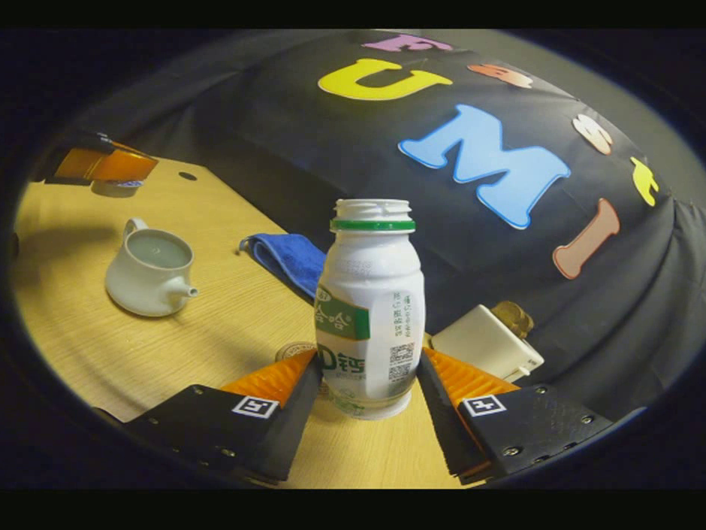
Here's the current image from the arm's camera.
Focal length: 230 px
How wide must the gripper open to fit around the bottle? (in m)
0.054 m
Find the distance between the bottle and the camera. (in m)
0.098 m
